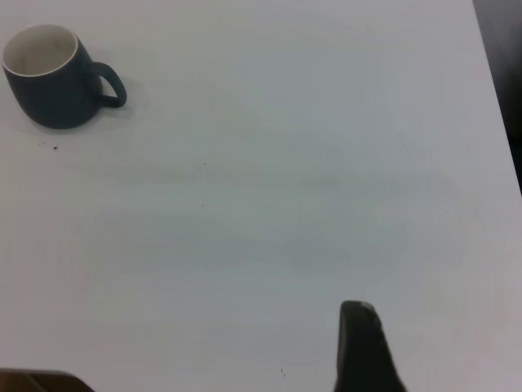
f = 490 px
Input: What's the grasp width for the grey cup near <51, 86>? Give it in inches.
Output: Around 3.8in across.
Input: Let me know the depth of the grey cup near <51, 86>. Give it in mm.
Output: It's 529mm away.
